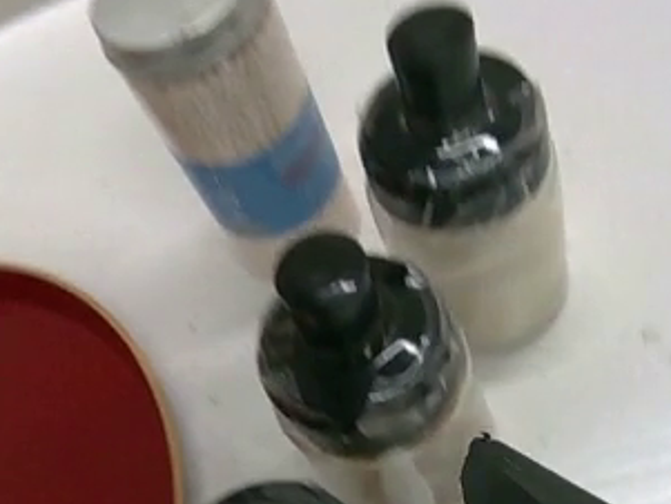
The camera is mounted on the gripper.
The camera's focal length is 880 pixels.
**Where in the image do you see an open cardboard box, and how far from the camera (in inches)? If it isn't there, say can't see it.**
can't see it

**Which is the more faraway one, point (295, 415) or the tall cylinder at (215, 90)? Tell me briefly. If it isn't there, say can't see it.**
Looks like the tall cylinder at (215, 90).

